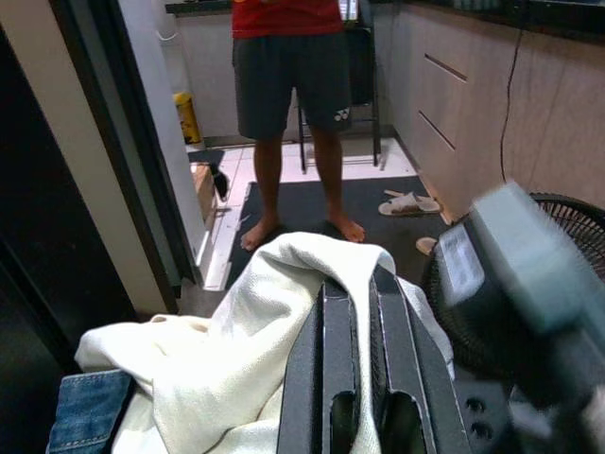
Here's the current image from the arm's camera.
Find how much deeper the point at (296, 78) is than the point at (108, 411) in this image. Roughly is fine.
The point at (296, 78) sits deeper in the scene than the point at (108, 411), by 91 centimeters.
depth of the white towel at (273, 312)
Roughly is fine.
The distance from the camera to the white towel at (273, 312) is 12 centimeters.
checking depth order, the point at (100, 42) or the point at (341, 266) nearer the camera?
Between the point at (100, 42) and the point at (341, 266), the one closer to the camera is the point at (341, 266).
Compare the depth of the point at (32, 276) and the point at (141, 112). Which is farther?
Between the point at (32, 276) and the point at (141, 112), the object deeper in the scene is the point at (141, 112).
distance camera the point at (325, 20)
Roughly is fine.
The point at (325, 20) is at a depth of 108 centimeters.
